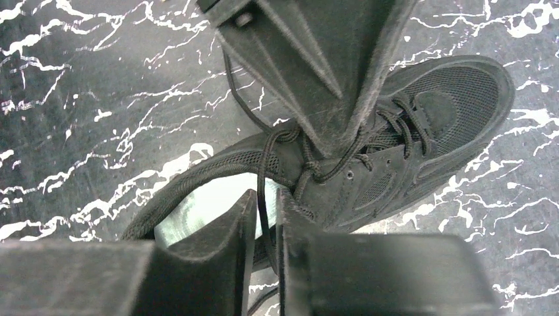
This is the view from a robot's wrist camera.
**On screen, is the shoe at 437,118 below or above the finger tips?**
above

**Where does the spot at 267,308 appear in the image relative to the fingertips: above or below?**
below

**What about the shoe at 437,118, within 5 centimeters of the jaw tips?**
no

